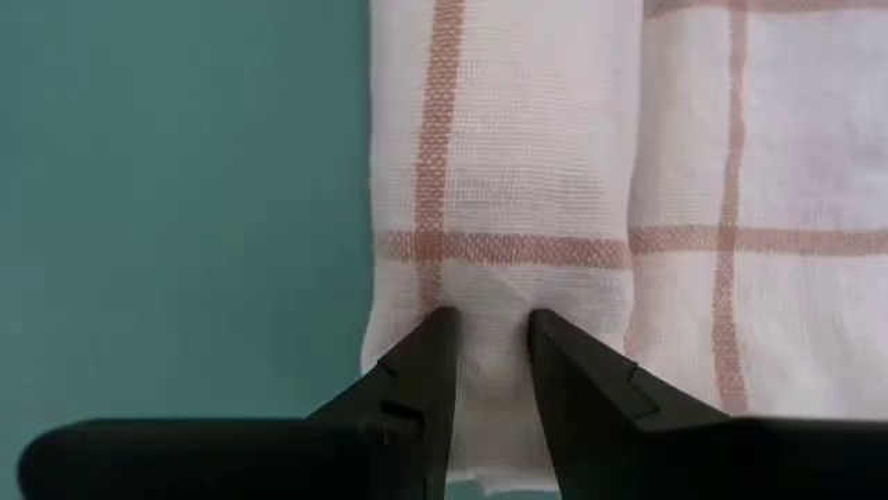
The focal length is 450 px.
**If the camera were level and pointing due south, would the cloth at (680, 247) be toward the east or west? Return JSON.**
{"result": "west"}

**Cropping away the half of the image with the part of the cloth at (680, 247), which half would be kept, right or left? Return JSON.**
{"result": "left"}

